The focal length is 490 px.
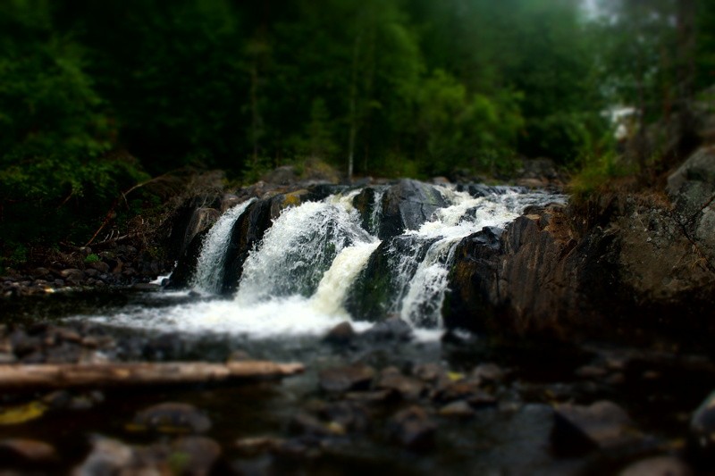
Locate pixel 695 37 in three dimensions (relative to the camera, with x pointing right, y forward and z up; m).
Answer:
(7.81, 11.28, 4.62)

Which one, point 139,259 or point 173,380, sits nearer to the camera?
point 173,380

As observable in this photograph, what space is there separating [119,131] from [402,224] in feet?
56.9

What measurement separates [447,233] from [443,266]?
156 cm

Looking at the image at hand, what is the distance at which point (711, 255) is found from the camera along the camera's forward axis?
8391 mm

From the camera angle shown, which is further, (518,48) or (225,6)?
(518,48)

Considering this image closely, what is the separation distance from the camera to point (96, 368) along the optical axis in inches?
210

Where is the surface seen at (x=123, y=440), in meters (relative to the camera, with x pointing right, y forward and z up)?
(-2.15, 4.49, -1.86)

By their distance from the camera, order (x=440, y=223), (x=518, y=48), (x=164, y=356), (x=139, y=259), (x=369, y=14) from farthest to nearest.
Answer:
(x=518, y=48), (x=369, y=14), (x=139, y=259), (x=440, y=223), (x=164, y=356)

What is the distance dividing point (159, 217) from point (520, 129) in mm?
21525

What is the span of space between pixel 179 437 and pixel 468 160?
21.8 metres

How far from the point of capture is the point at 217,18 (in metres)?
23.5

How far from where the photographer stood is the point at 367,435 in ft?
15.7

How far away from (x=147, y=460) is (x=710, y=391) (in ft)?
19.9

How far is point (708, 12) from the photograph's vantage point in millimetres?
11906

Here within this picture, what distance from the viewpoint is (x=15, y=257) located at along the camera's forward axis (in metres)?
12.8

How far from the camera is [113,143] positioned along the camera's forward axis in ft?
69.1

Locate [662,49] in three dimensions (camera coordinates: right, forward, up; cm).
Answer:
(695, 1113, 430)

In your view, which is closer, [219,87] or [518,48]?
[219,87]

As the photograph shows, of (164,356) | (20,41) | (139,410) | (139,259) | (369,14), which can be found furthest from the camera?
(369,14)

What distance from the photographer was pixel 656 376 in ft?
20.3

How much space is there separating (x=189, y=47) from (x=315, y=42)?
19.8ft

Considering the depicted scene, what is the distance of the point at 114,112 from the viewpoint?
2283 centimetres
